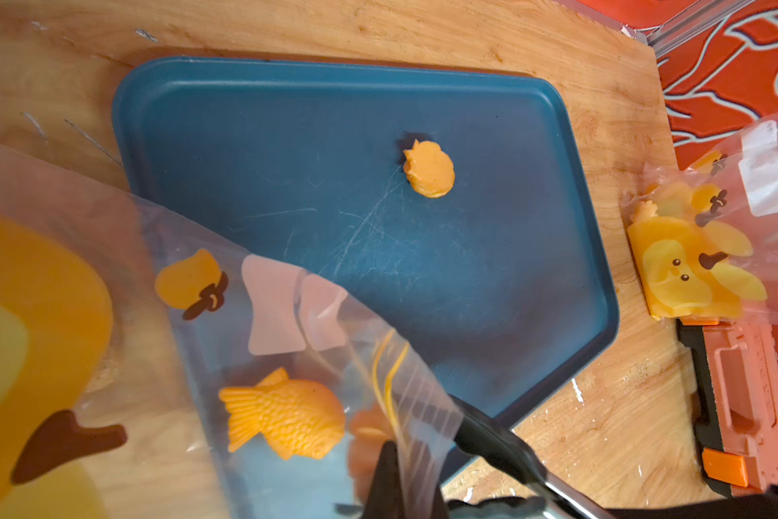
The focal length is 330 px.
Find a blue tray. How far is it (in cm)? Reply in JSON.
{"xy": [442, 270], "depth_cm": 25.0}
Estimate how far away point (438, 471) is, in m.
0.081
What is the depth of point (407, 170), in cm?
23.3
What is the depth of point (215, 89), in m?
0.183
